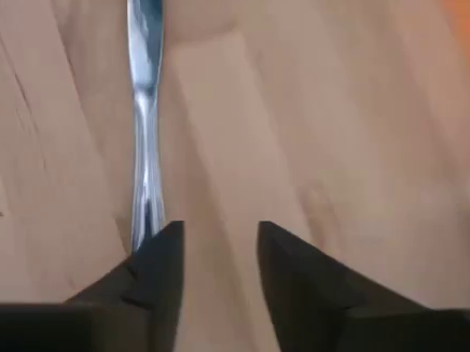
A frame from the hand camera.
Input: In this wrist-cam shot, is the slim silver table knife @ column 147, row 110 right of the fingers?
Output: No.
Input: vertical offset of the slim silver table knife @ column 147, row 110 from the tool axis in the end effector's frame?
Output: Up 2.3 cm.
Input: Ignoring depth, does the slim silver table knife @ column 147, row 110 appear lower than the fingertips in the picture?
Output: No.
